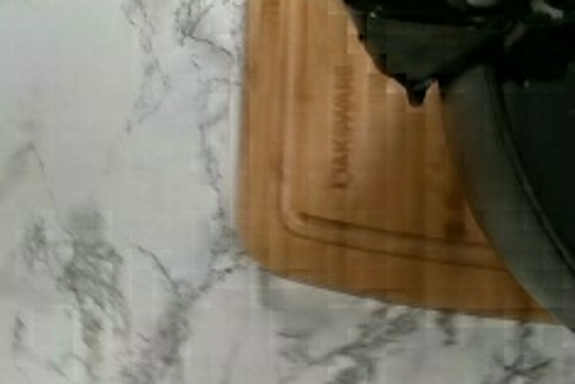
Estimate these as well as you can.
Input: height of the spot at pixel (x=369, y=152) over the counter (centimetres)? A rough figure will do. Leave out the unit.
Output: 2
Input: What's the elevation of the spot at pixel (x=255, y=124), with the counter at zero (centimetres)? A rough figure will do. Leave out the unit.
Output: 2
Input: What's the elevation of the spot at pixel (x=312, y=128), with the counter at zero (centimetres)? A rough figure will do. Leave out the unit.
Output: 2
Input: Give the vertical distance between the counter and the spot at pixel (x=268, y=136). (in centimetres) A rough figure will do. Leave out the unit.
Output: 2
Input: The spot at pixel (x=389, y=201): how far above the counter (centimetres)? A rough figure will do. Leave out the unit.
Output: 2
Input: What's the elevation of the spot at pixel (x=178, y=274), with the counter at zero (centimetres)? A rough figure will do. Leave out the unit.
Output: 0
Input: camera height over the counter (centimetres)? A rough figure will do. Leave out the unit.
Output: 29
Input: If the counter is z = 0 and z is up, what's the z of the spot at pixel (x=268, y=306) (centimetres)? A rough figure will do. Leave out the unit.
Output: 0
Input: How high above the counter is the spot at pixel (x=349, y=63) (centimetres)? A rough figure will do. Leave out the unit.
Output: 2
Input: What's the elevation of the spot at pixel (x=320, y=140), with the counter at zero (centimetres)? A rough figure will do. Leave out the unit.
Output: 2
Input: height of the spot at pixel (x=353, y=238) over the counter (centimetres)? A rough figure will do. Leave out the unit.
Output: 2
